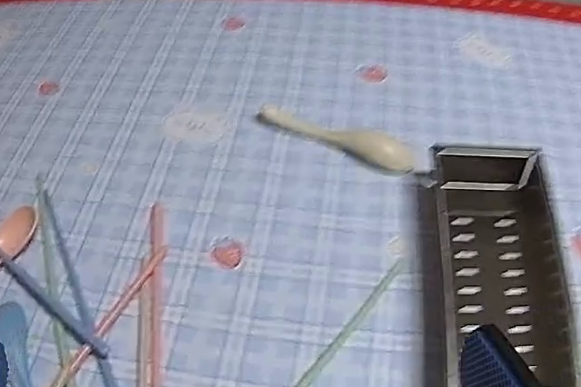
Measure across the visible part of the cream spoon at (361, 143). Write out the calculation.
Physical span ~ 14.3 cm
Endpoints: (270, 106), (414, 165)
Span in pixels = sqrt((414 - 270)**2 + (165 - 106)**2) = 156 px
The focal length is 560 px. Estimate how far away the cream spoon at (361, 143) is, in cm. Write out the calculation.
Distance = focal length * physical span / span in pixels = 560 * 14.3 / 156 = 51.3 cm
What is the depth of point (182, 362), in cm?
37.7
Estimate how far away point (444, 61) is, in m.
0.557
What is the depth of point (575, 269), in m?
0.377
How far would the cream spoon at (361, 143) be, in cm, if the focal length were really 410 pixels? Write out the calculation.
Distance = focal length * physical span / span in pixels = 410 * 14.3 / 156 = 37.6 cm
